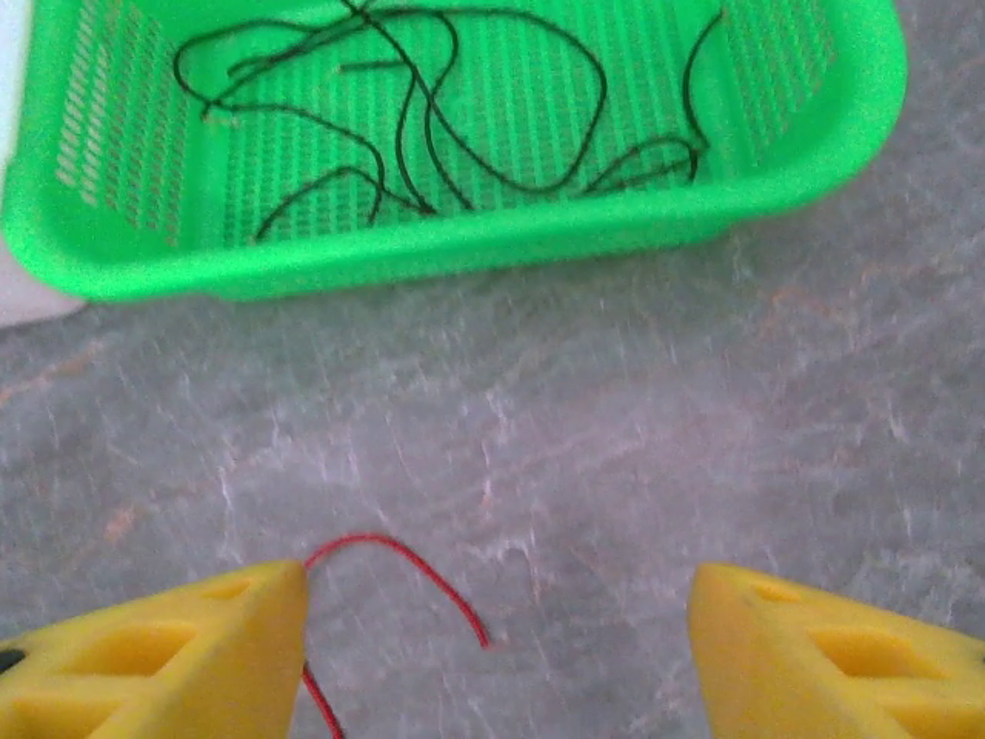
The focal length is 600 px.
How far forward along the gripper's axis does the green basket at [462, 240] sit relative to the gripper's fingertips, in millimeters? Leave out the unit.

151

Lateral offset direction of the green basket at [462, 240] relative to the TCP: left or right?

left

